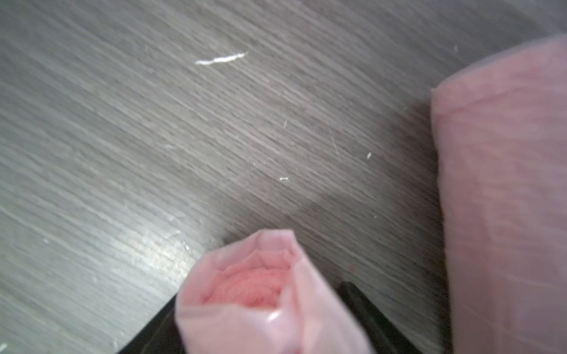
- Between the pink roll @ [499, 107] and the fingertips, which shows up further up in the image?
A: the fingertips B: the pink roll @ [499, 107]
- B
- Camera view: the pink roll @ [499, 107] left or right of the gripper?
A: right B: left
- A
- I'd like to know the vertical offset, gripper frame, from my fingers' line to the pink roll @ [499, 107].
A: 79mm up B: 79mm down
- A
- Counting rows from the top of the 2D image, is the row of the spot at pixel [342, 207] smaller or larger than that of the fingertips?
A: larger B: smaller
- B
